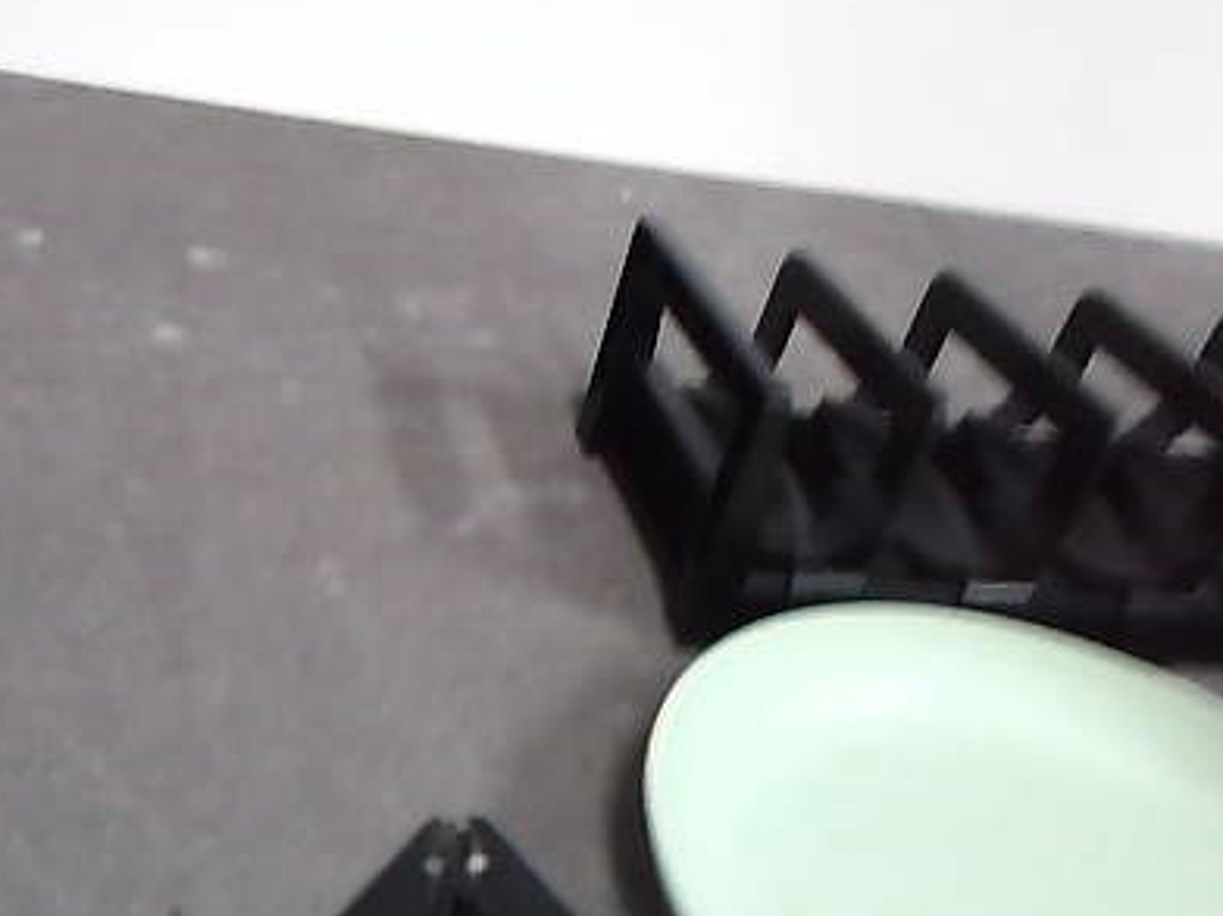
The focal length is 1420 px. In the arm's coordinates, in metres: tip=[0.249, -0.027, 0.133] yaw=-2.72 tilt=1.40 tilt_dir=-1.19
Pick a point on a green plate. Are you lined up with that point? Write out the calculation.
Green plate: pixel (1058, 876)
Spot straight below the gripper: below the image
Gap right in the image ≈ 0.171 m
Gap up in the image ≈ 0.158 m
Image right, in the arm's axes = (cos(yaw), sin(yaw)) = (cos(-2.72), sin(-2.72)) = (-0.912, -0.409)
Image up, in the arm's axes = (-sin(yaw), cos(yaw)) = (0.409, -0.912)
Move = gap right × image right + gap up × image up = 0.171 × (-0.912, -0.409) + 0.158 × (0.409, -0.912) = (-0.091, -0.214) m
New position = tip + move = (0.249, -0.027) + (-0.091, -0.214) = (0.158, -0.241) m
Distance to move = √((-0.091)² + (-0.214)²) = 0.233 m
Lined up (within 0.02 m)? 0.233 ≥ 0.02, so no
